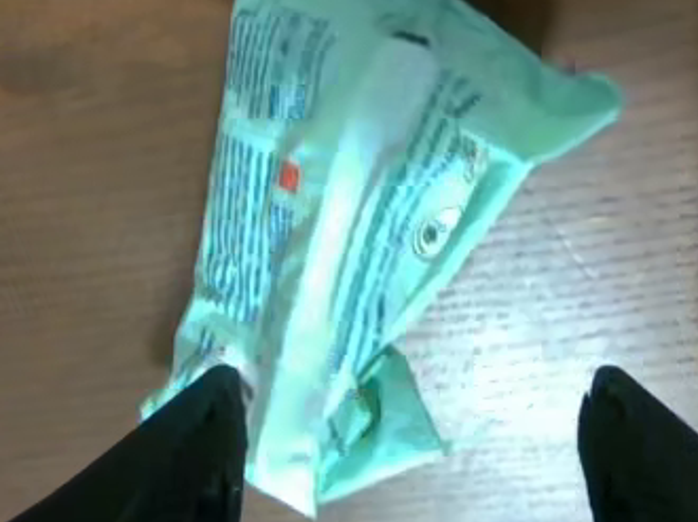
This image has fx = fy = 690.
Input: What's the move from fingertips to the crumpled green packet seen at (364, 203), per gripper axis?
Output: 7 millimetres left, then 13 millimetres up, then 34 millimetres forward
